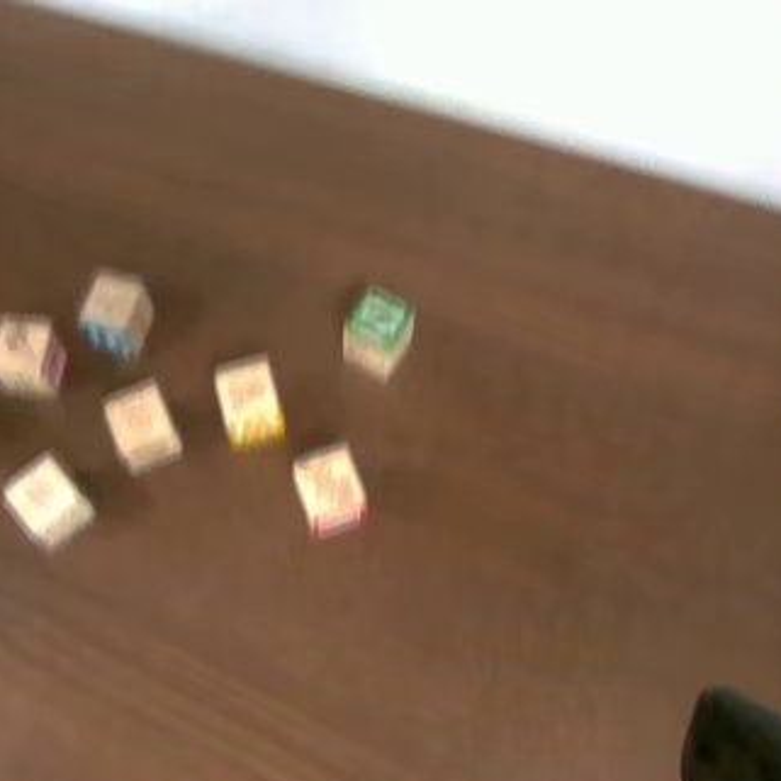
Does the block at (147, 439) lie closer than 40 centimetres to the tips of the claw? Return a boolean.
True
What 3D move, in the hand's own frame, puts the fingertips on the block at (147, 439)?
8.2 centimetres to the left, 10.2 centimetres down, 30.3 centimetres forward
